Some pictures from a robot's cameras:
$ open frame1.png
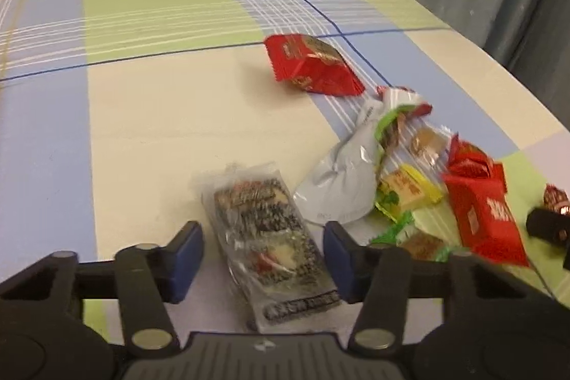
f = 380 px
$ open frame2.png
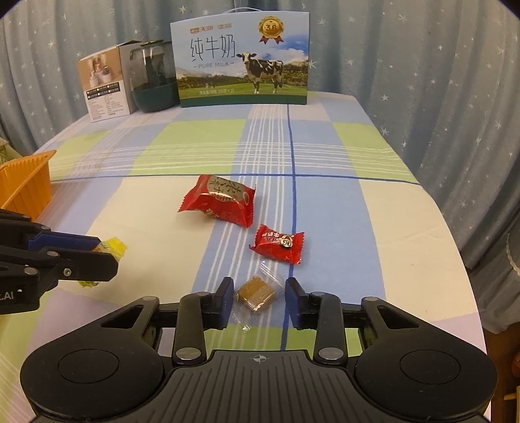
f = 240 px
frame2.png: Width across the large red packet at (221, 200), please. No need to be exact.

~37 millimeters

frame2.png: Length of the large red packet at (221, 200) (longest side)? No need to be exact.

~62 millimeters

